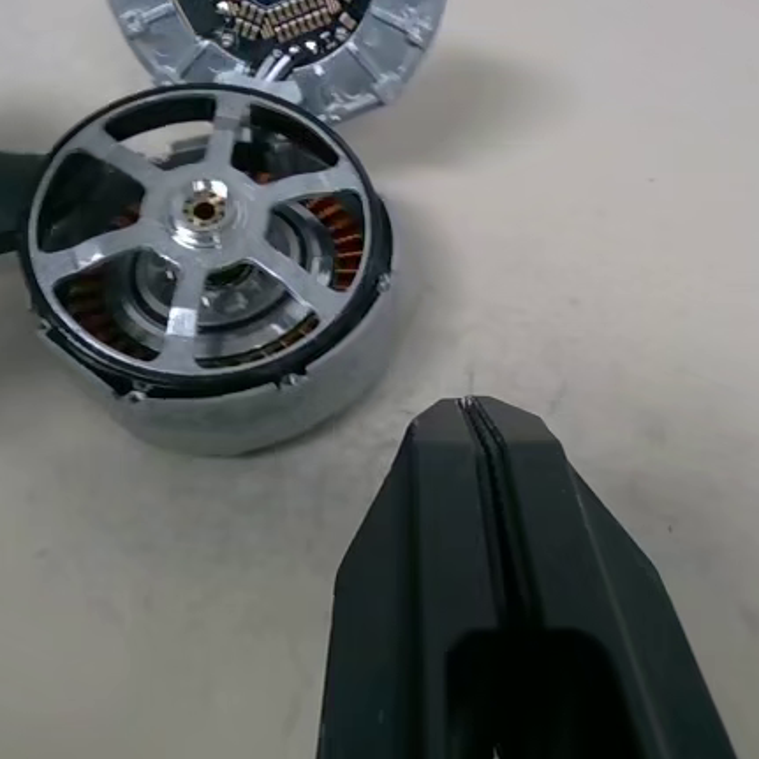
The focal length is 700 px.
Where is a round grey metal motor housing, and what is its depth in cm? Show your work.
Pixel: (310, 7)
Edges: (118, 21), (439, 21)
Apparent size = 439 - 118 = 321 px
Real size ≈ 8.7 cm
Depth = focal length × real size / apparent size = 700 × 8.7 / 321 = 19.0 cm
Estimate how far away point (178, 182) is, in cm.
17.2
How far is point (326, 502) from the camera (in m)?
0.168
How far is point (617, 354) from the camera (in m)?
0.186
